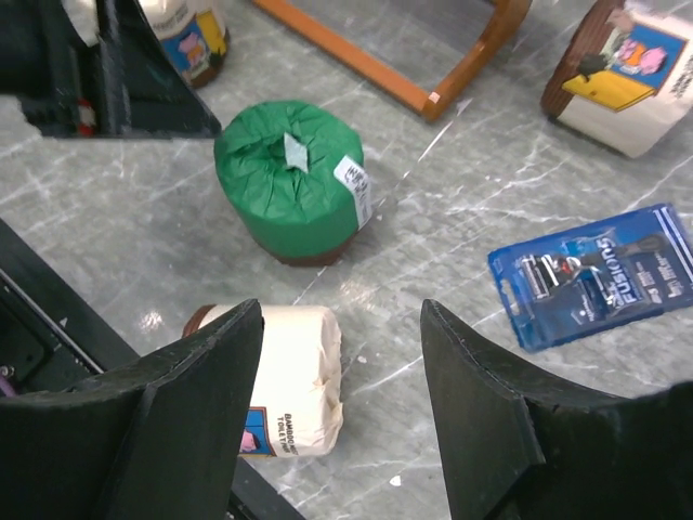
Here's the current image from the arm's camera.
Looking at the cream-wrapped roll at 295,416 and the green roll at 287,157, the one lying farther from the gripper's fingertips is the green roll.
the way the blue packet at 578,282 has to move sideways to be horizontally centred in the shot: left.
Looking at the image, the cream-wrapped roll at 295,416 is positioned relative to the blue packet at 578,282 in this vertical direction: down.
